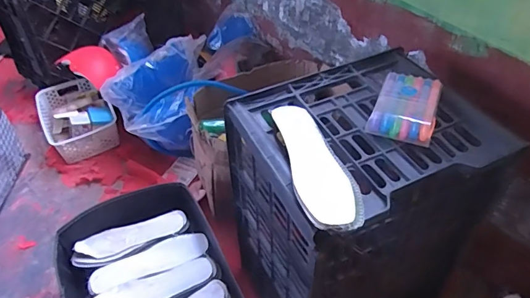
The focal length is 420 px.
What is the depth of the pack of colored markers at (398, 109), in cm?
60.7
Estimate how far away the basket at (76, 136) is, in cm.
127.0
